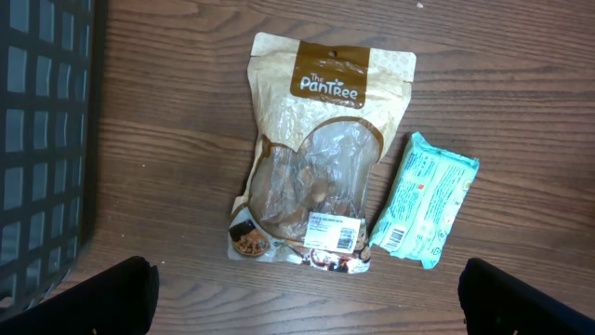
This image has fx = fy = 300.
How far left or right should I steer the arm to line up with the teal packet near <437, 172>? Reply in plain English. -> I need to move sideways to line up with the teal packet, and the move is 0.133 meters right.
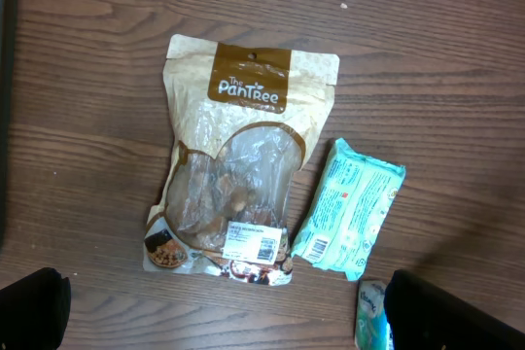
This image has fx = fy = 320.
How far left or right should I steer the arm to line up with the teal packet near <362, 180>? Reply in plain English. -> I need to move sideways to line up with the teal packet near <362, 180>, and the move is 0.135 meters right.
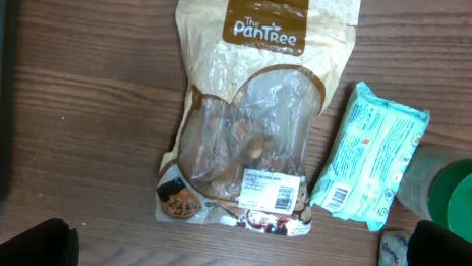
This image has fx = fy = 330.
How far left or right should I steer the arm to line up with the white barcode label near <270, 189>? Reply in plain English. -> I need to move sideways to line up with the white barcode label near <270, 189>, and the move is 0.033 meters right.
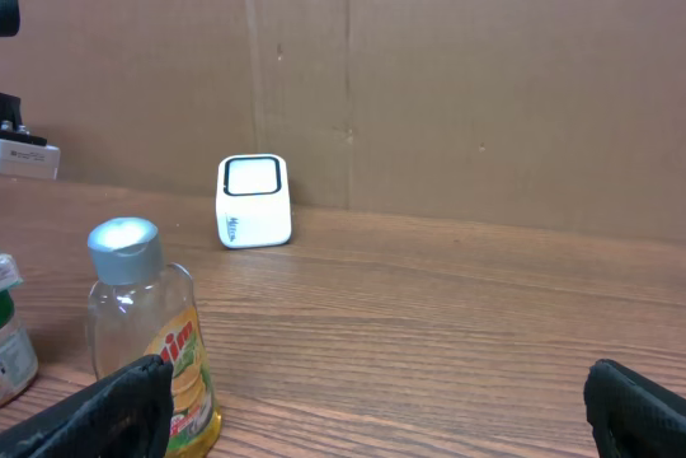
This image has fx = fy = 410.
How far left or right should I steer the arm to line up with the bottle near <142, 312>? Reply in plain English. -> I need to move sideways to line up with the bottle near <142, 312>, and the move is 0.129 meters left.
